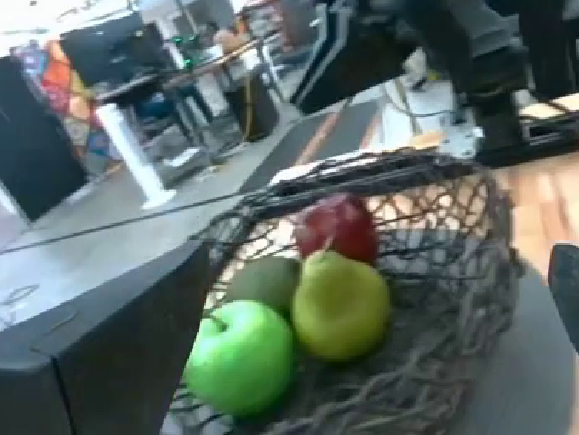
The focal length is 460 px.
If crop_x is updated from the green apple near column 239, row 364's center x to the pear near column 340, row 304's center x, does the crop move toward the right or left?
right

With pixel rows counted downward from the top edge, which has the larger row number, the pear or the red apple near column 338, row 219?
the pear

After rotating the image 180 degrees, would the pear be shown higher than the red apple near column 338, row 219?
yes

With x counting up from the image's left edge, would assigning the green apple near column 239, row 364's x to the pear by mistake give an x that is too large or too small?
too small

